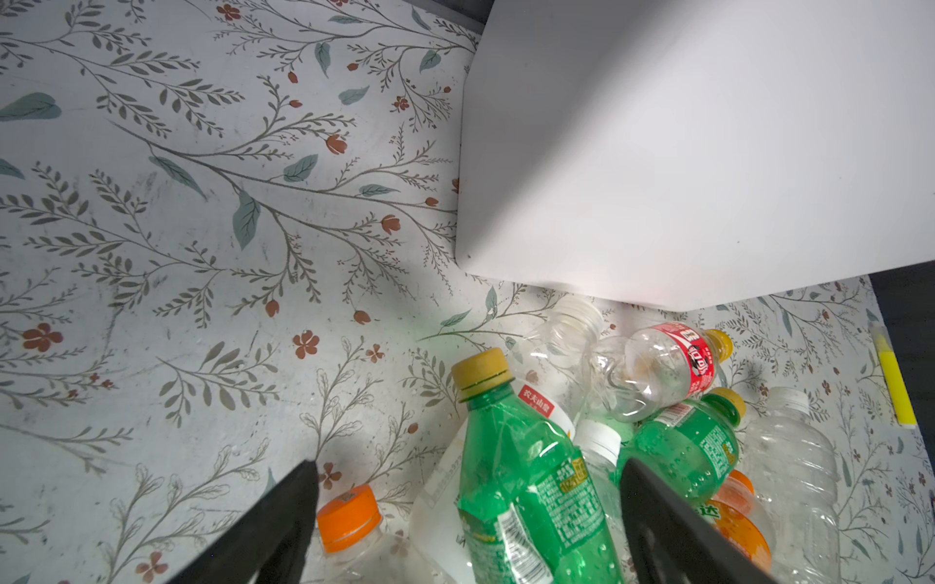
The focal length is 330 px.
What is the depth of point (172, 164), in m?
0.219
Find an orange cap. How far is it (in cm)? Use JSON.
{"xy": [348, 518], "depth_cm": 17.1}
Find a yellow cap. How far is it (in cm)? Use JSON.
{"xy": [482, 372], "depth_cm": 16.5}
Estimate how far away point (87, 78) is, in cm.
21.4
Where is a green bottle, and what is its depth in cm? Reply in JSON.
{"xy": [537, 534], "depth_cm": 15.0}
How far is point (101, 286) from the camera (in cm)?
19.0
